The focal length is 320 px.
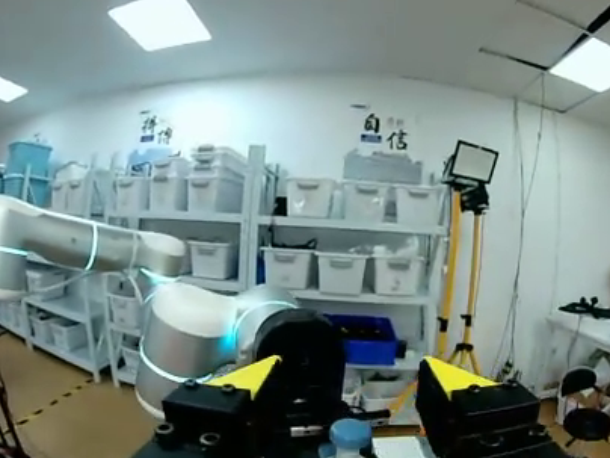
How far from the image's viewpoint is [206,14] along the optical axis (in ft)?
5.554

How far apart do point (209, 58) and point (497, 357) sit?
344.1 cm

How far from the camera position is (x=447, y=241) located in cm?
165.7

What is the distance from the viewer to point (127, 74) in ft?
7.984

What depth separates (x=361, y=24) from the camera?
1746 millimetres

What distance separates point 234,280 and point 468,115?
2207 millimetres

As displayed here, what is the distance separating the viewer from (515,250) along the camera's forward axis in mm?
2165

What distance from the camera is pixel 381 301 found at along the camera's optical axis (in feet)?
5.737

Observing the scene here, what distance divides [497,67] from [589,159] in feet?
4.660

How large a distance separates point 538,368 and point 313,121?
291.4 centimetres

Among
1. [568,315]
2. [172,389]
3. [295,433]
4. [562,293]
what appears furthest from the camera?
[562,293]

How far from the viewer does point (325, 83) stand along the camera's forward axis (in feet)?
7.994

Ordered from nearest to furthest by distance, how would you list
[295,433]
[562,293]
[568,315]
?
[295,433] < [568,315] < [562,293]

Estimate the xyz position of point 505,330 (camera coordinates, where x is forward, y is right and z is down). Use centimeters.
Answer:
(214.3, 161.9, 82.9)

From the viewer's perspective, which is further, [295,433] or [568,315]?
[568,315]

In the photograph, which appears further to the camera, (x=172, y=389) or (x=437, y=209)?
(x=437, y=209)

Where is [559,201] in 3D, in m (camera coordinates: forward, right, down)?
(2.136, 2.203, -0.276)

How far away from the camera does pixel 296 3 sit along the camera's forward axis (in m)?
1.591

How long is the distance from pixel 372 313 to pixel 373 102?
1.664m

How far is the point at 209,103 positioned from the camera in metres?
2.564

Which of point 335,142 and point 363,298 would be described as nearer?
point 363,298

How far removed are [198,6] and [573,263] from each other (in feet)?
11.730

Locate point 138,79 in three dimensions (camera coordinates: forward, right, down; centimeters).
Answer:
(255.4, -167.2, -144.3)
